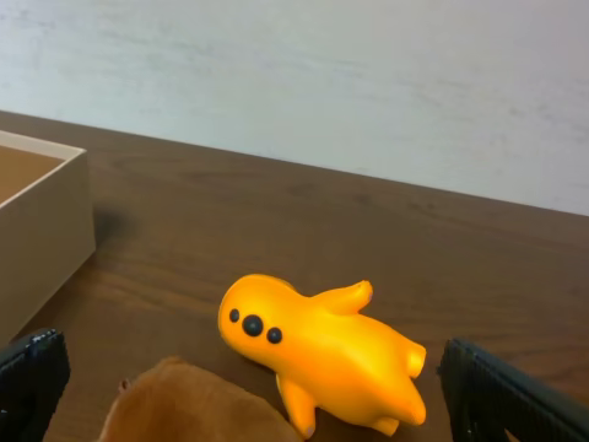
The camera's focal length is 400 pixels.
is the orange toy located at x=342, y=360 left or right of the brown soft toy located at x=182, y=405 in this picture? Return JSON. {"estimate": "right"}
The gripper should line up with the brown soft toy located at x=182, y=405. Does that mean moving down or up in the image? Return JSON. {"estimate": "down"}
